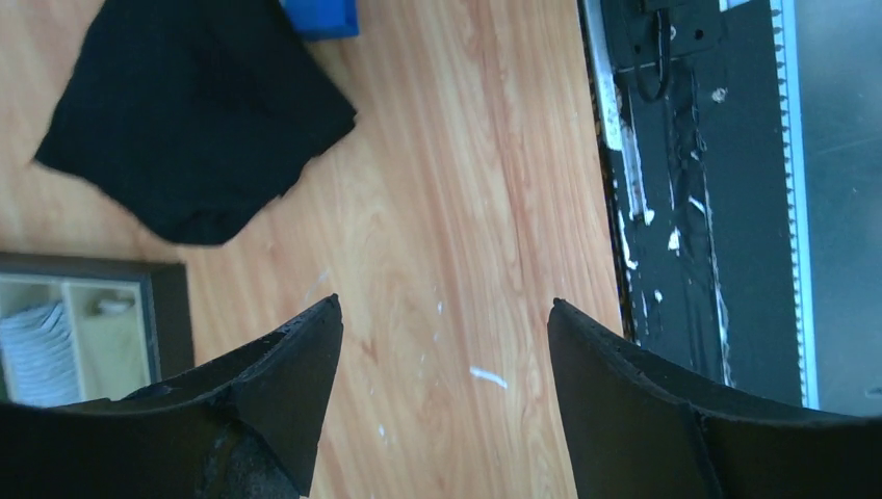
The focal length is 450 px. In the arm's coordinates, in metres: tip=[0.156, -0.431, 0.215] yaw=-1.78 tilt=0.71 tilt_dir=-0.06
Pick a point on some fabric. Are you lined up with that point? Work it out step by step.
Fabric: pixel (200, 109)
Going straight down, the gripper lands at: (479, 228)
Offset right in the picture ≈ -0.187 m
Offset up in the picture ≈ 0.081 m
Picture right, in the arm's axes = (cos(yaw), sin(yaw)) = (cos(-1.78), sin(-1.78)) = (-0.208, -0.978)
Picture up, in the arm's axes = (-sin(yaw), cos(yaw)) = (0.978, -0.208)
Move = offset right × picture right + offset up × picture up = -0.187 × (-0.208, -0.978) + 0.081 × (0.978, -0.208) = (0.118, 0.166) m
Target = tip + move = (0.156, -0.431) + (0.118, 0.166) = (0.274, -0.265) m
Distance to move = √(0.118² + 0.166²) = 0.204 m
Lined up (within 0.02 m)? 0.204 ≥ 0.02, so no
